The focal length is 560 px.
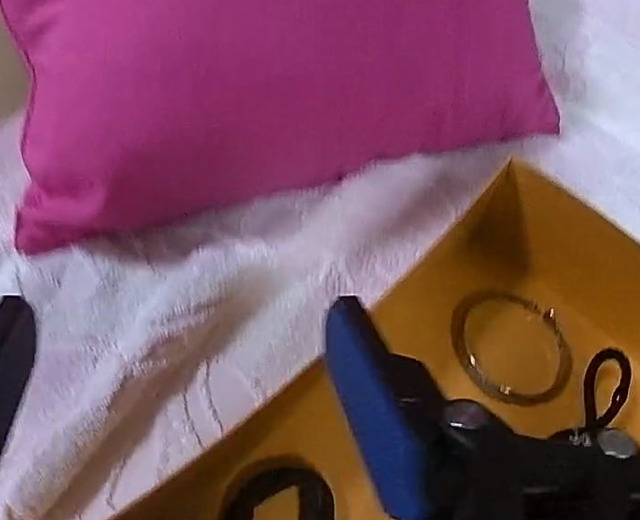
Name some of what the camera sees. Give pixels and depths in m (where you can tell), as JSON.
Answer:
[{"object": "open orange box", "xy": [631, 267], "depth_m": 0.260}, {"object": "gold bangle", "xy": [510, 349]}, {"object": "black hair ring", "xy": [277, 518]}]

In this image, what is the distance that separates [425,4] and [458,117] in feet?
0.240

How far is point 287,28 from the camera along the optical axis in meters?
0.235

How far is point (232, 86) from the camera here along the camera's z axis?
0.765 feet

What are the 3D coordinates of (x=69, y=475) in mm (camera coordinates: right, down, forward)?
(-93, 90, 196)

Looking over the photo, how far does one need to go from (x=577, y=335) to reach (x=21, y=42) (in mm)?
330

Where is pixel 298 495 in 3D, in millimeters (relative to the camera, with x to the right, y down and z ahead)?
(-4, 96, 214)

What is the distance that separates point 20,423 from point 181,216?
13.0cm

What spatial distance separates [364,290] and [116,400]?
0.443ft

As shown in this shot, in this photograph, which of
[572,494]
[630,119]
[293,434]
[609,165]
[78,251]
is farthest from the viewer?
[630,119]

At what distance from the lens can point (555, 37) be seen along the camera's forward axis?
0.469 metres

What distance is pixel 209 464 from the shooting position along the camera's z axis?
18.2 centimetres

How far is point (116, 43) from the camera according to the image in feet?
0.682

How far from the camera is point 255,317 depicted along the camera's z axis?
263 millimetres

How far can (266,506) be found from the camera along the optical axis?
0.209 metres

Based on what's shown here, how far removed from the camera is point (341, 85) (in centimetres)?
26.3

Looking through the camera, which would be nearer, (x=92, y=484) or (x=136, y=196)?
(x=92, y=484)

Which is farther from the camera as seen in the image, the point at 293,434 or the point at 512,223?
the point at 512,223
